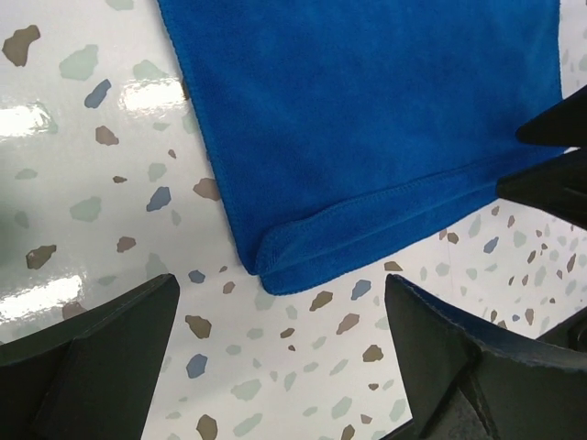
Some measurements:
Judging by depth only, is point (x=543, y=238) nearer to the viewer than point (x=397, y=242)? Format: JSON -> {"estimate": false}
Judging by depth only, is point (x=380, y=289) nearer to the viewer than point (x=286, y=189)? Format: JSON -> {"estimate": false}
point (x=413, y=90) further than 60 cm from cam
Format: JSON -> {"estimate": false}
